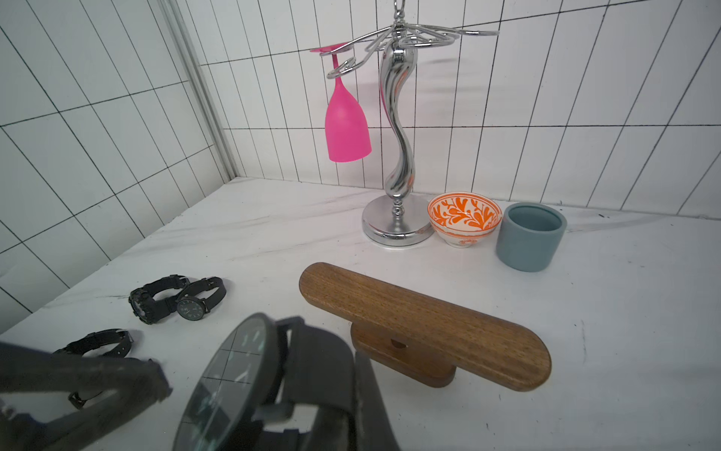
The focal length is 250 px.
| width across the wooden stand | 93 mm |
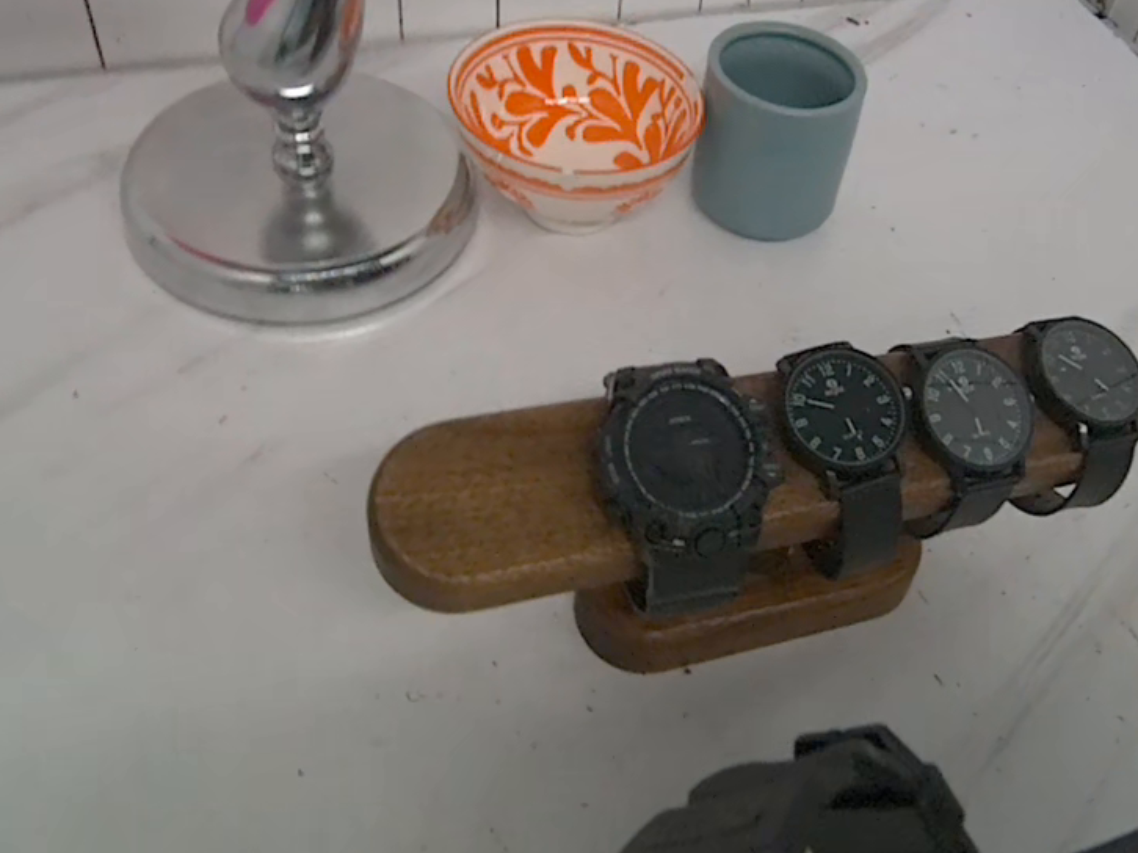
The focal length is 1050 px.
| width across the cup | 67 mm |
